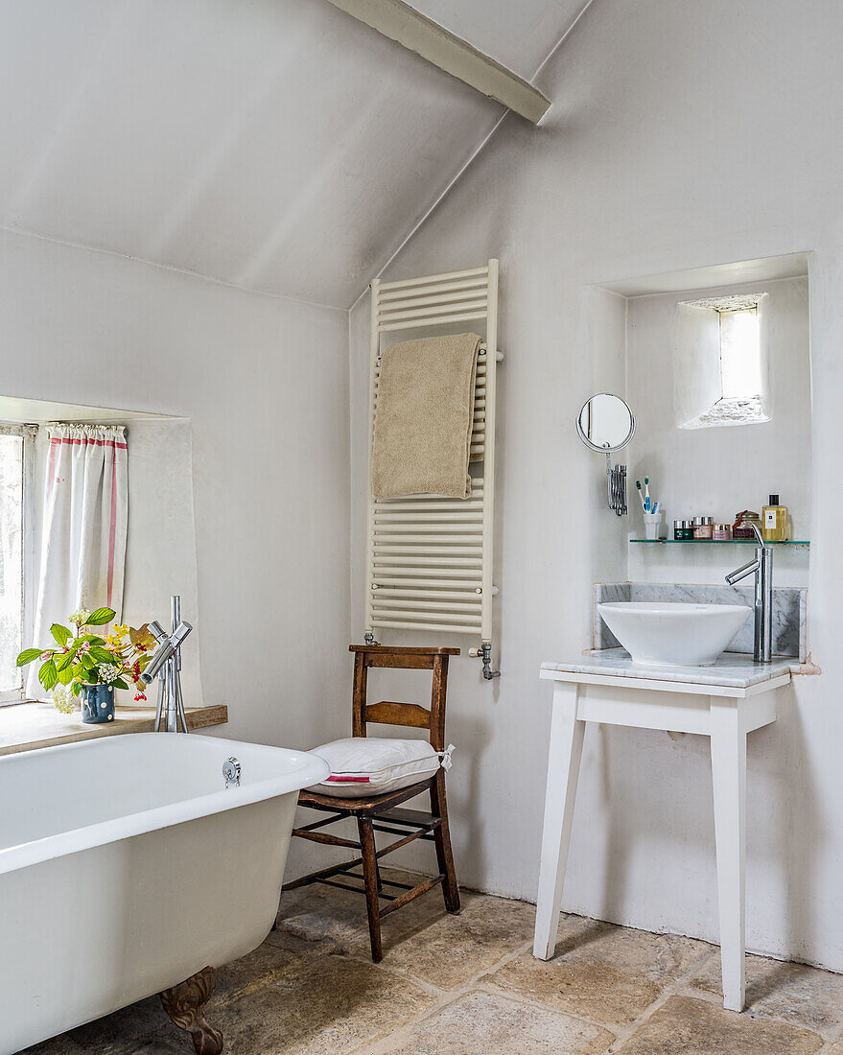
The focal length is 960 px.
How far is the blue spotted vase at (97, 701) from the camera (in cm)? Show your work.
Opposite edges: (97, 684), (97, 723)
Physical span ≈ 11.7 cm
Apparent span = 723 - 684 = 39 px
Depth = focal length * physical span / apparent span = 960 * 11.7 / 39 = 288.0 cm
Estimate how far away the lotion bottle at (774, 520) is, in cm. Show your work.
Opposite edges: (773, 494), (774, 540)
Physical span ≈ 14.2 cm
Apparent span = sqrt((774 - 773)^2 + (540 - 494)^2) = 46 px
Depth = focal length * physical span / apparent span = 960 * 14.2 / 46 = 296.3 cm
